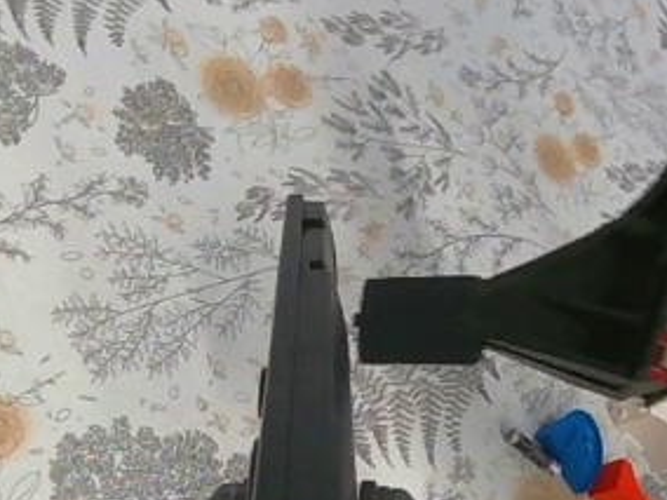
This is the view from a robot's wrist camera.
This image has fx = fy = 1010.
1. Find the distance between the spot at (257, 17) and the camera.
Approx. 0.636 m
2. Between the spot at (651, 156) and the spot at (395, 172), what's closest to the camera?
The spot at (395, 172)
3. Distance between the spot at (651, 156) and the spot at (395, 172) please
Approx. 0.272 m
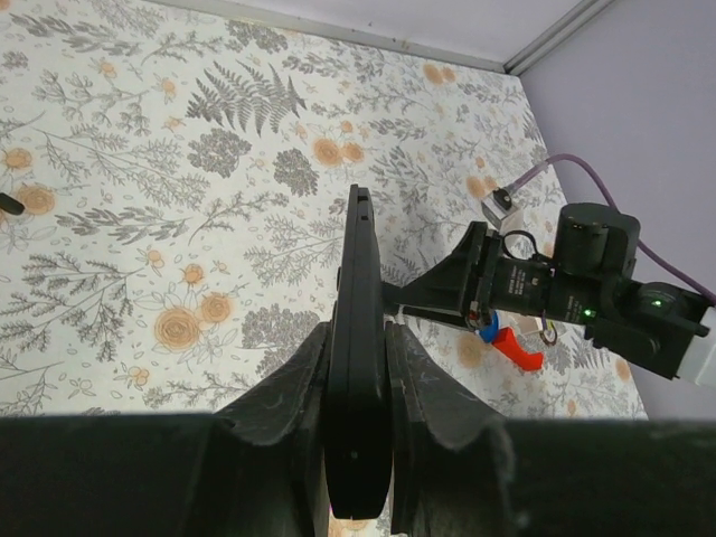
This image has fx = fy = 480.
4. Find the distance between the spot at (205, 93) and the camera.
Approx. 0.539 m
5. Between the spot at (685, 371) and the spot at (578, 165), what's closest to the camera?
The spot at (685, 371)
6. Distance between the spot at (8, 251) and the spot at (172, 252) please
Approx. 0.127 m
